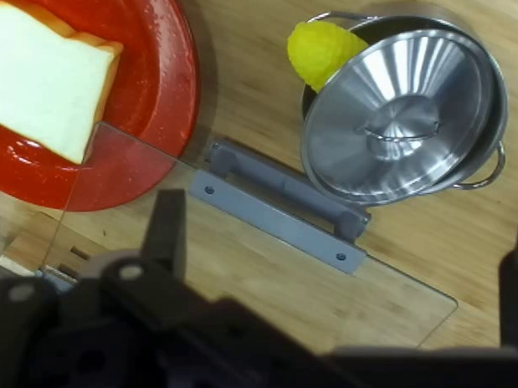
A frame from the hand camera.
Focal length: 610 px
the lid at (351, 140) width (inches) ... 4.8
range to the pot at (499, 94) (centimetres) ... 36.1
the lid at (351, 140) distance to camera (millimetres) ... 359
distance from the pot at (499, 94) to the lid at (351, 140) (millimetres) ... 91
